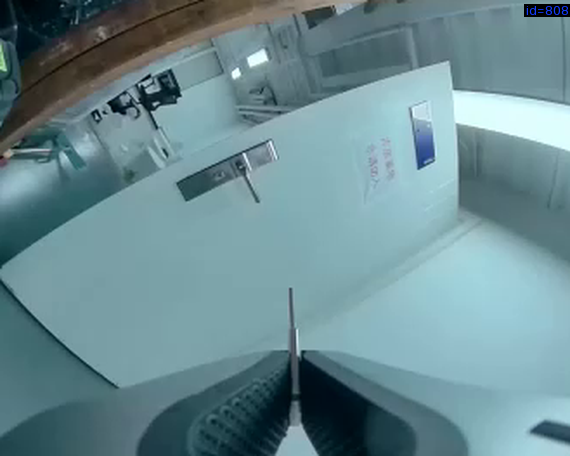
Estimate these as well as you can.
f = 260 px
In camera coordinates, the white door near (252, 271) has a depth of 102.4 centimeters.
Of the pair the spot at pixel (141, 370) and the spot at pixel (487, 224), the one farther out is the spot at pixel (487, 224).
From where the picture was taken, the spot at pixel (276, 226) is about 97.7 centimeters away.
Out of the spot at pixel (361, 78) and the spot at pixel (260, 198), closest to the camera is the spot at pixel (260, 198).
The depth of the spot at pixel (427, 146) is 105.4 centimeters.
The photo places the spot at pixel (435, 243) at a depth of 130.6 centimeters.
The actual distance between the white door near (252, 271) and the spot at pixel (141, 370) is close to 73.6 centimeters.
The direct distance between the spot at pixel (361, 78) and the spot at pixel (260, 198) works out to 203.9 centimeters.
